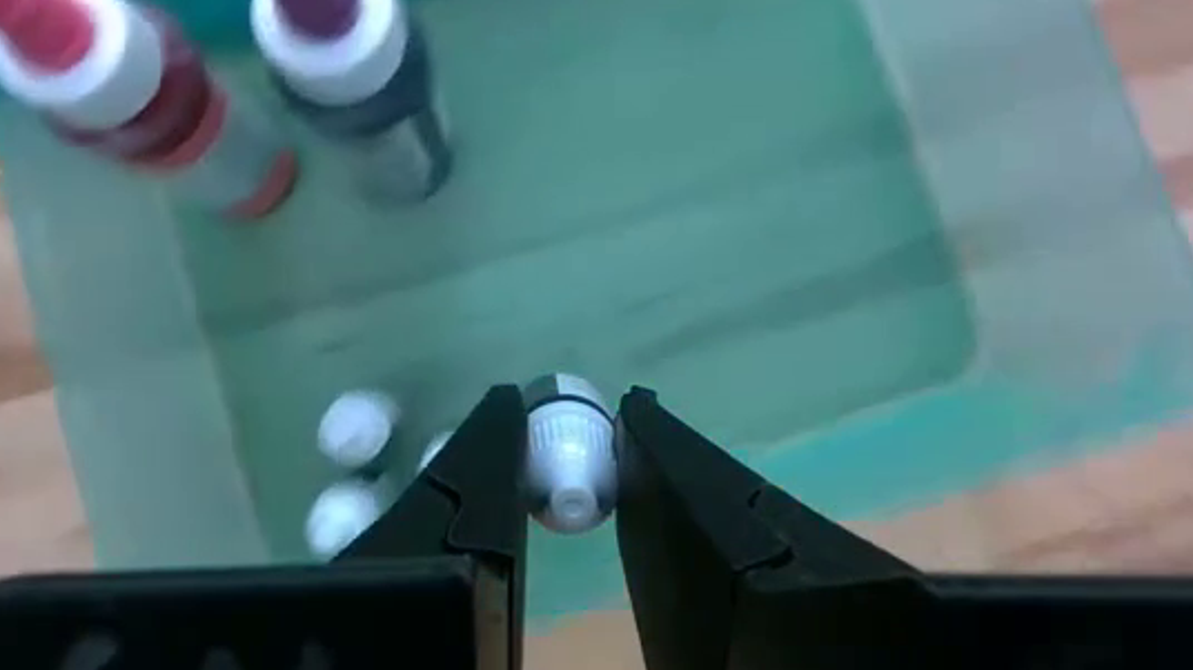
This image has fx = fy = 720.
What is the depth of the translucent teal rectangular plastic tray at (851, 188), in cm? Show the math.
Actual span ≈ 36.3 cm
Opposite edges: (20, 249), (1149, 160)
Span in pixels = √((1149 - 20)² + (249 - 160)²) = 1133 px
Distance = focal length · actual span / span in pixels = 720 · 36.3 / 1133 = 23.1 cm
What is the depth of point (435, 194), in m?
0.227
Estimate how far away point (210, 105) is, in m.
0.163
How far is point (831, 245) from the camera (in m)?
0.227
